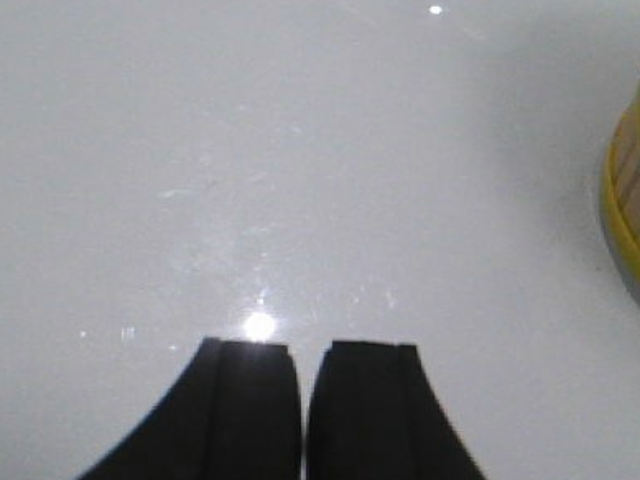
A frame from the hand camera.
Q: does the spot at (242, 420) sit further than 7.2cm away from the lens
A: yes
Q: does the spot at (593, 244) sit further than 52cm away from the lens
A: no
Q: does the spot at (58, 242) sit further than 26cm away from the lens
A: yes
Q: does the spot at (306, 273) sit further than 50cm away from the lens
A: no
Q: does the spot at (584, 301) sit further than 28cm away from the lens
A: yes
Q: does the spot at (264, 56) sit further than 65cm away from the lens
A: no
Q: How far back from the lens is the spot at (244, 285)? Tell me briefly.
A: Roughly 37.9cm.
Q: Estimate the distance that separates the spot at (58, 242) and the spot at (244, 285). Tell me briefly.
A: I get 9.3cm.
